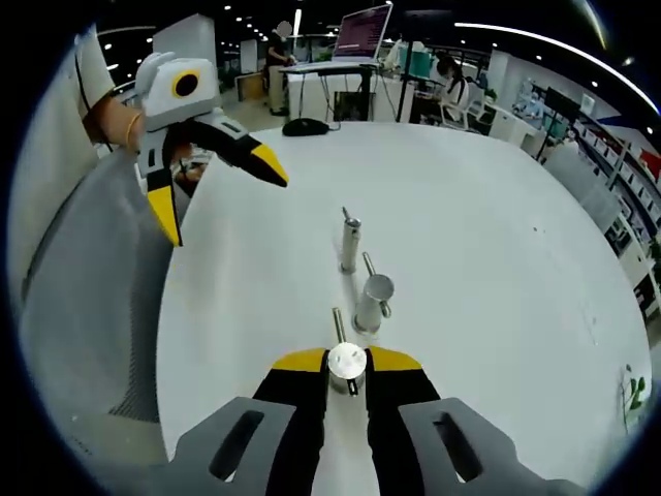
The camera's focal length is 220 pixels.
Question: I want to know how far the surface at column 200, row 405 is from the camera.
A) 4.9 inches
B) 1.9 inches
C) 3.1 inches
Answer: A)

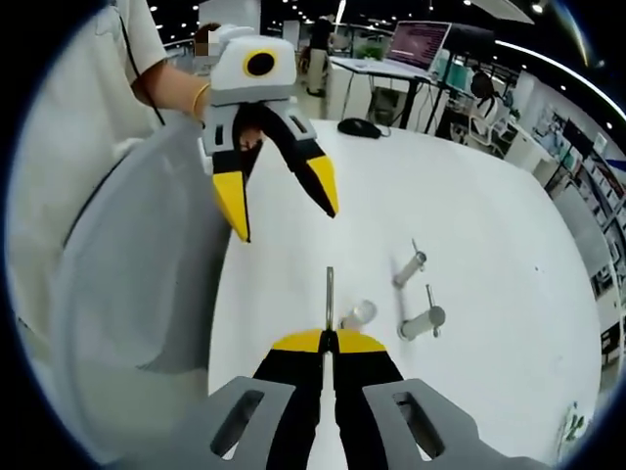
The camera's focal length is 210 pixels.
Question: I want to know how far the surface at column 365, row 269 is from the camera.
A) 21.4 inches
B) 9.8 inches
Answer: B)

